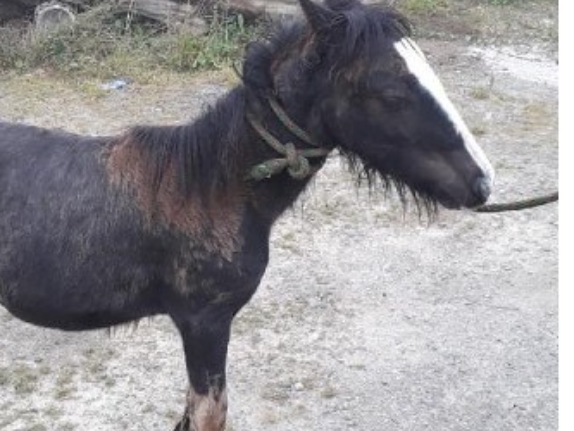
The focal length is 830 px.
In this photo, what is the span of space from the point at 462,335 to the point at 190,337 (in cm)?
244

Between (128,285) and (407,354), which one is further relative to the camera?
(407,354)

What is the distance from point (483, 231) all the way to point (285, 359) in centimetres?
226

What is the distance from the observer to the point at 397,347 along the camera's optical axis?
16.3 ft

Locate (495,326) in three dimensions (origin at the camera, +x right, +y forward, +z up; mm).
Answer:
(1258, 5236, -678)

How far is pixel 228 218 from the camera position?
304 cm

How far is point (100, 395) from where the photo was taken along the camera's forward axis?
429 cm

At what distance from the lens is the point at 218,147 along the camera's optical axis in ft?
10.0

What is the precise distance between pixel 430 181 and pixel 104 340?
8.56 feet

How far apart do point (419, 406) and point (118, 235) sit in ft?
7.10

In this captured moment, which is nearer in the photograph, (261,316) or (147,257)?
(147,257)

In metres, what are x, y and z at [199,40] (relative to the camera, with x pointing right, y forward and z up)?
(-0.95, 9.02, 1.90)

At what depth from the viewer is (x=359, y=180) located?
3.15m

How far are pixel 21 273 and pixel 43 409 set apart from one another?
1.43 meters

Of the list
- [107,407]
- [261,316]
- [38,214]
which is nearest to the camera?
[38,214]

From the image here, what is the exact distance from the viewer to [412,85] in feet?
8.97

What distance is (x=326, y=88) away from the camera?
2.83 meters

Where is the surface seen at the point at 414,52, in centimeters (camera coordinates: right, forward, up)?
(41, 278, 53)

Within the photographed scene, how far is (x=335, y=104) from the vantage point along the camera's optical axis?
9.28ft

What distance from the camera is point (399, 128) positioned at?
2776mm

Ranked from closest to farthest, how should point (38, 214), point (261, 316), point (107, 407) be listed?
point (38, 214) → point (107, 407) → point (261, 316)

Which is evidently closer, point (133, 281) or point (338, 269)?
point (133, 281)

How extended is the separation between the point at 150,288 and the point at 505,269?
133 inches
